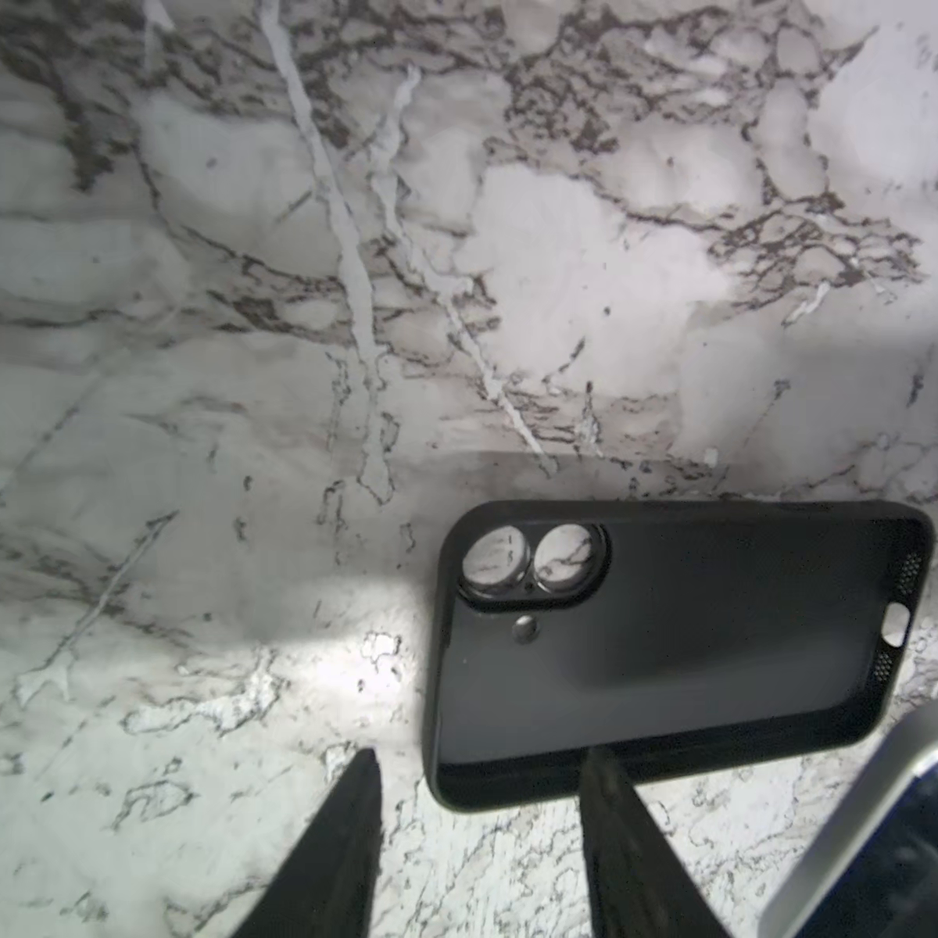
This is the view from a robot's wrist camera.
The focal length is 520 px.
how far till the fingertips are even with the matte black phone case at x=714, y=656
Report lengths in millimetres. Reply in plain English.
The matte black phone case at x=714, y=656 lies ahead of the gripper tips, along the gripper axis, by 52mm.

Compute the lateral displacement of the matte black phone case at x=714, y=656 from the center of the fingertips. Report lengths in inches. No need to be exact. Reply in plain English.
Taken left-right from the claw, the matte black phone case at x=714, y=656 is located 3in right.

